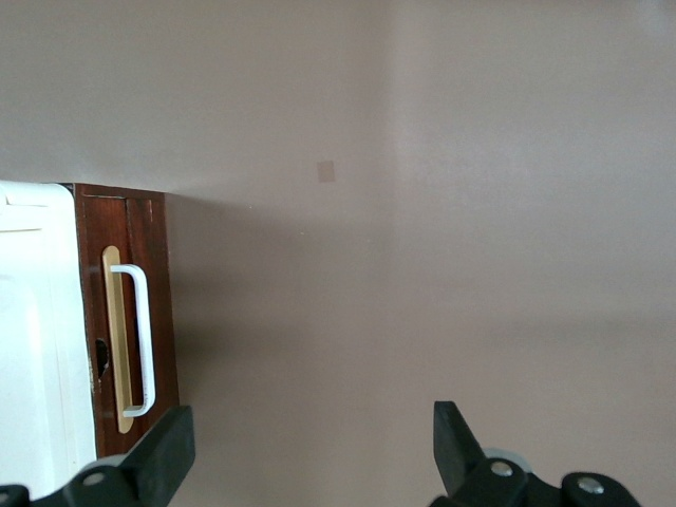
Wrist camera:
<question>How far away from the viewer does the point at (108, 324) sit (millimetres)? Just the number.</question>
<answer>426</answer>
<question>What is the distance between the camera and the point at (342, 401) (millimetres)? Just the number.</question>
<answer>626</answer>
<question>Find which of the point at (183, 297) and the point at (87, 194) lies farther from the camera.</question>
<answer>point at (183, 297)</answer>
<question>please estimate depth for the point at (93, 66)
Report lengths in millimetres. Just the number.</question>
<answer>550</answer>
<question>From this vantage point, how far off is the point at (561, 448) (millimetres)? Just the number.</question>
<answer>648</answer>
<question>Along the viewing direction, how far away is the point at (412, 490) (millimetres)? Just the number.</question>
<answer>651</answer>
